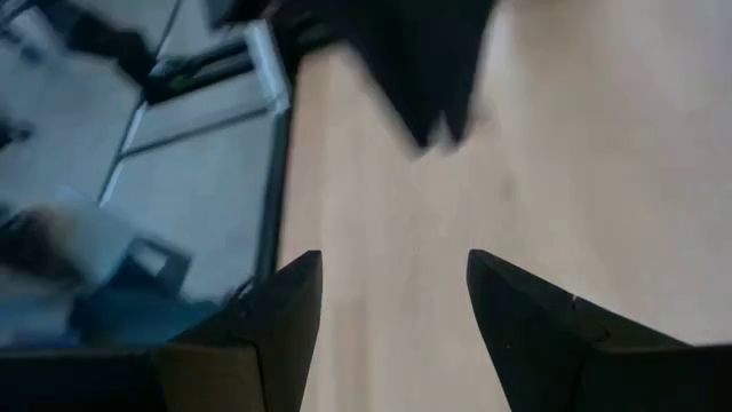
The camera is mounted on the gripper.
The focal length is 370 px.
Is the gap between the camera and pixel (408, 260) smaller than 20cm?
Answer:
nope
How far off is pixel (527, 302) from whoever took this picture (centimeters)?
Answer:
7.6cm
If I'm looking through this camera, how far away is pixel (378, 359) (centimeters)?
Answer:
29.6cm
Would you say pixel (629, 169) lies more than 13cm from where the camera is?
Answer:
yep
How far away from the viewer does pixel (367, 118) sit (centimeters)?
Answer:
42.8cm
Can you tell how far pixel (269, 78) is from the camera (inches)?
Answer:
19.0in
